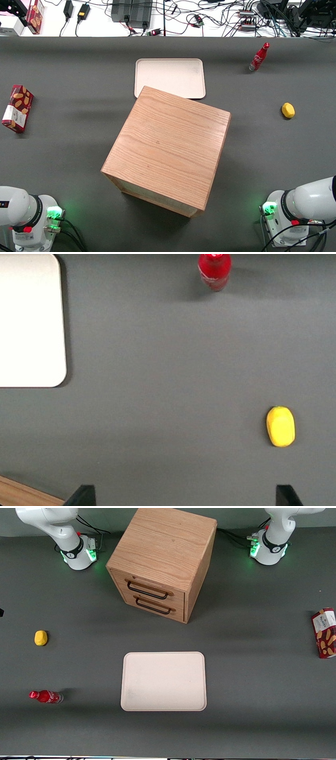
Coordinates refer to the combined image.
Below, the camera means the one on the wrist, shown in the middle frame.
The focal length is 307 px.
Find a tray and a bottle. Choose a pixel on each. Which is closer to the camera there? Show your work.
Tray: at (14, 329), depth ≈ 60.8 cm
Bottle: at (214, 262), depth ≈ 42.2 cm
Compare the depths: 42.2 < 60.8
Closer to the camera: bottle
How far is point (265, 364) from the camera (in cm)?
60.1
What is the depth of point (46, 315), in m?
0.60
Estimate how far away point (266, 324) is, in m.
0.59
